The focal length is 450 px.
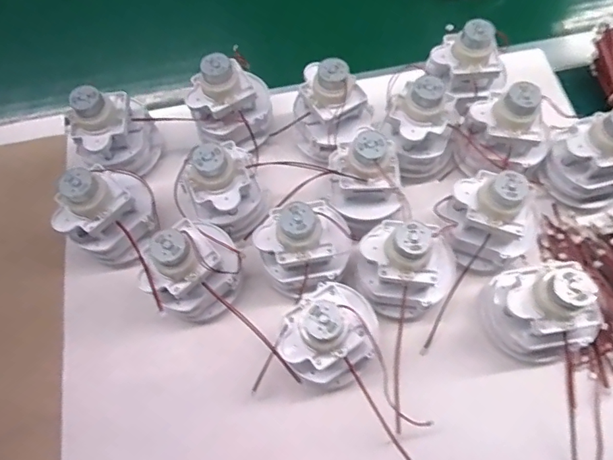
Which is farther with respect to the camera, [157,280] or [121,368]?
[121,368]

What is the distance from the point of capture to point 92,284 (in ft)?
1.212

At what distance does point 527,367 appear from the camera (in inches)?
13.56

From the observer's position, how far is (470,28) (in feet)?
1.204

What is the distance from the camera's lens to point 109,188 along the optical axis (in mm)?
343

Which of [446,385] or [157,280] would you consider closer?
[157,280]

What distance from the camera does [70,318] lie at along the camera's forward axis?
1.178 feet

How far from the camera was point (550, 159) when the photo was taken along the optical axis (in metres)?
0.376

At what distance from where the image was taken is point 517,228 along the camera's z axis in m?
0.327

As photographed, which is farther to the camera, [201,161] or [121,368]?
[121,368]

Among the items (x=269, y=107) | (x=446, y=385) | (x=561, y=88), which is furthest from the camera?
(x=561, y=88)

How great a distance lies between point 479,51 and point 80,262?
37.3cm

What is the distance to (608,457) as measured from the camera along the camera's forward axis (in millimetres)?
318

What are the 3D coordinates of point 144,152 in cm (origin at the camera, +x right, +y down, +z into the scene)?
(-14.2, -6.8, 39.9)

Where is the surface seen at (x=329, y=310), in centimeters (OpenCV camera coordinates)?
(1.5, 5.0, 28.2)

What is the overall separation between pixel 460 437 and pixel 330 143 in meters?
0.249

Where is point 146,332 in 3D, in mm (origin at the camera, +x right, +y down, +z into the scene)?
(-130, 83, 368)

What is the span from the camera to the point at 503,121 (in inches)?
14.14

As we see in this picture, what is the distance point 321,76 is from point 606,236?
269 millimetres

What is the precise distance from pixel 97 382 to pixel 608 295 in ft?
1.348

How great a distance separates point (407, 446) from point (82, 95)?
0.357 metres

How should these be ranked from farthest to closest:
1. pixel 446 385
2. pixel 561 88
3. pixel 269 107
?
pixel 561 88
pixel 269 107
pixel 446 385

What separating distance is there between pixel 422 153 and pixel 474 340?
0.155 metres
